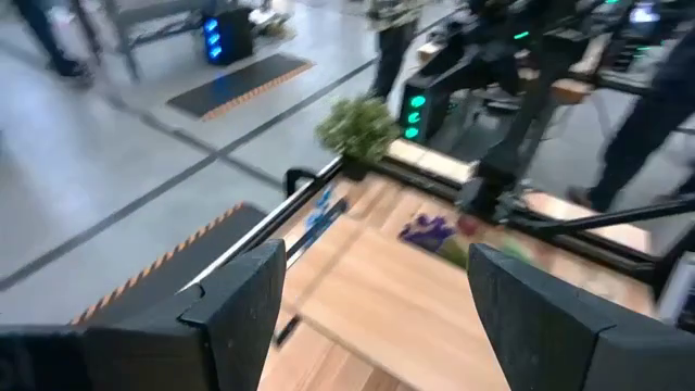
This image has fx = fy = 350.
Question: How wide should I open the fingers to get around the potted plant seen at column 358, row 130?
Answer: 16.1 centimeters

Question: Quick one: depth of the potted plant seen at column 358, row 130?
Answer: 77.4 centimeters

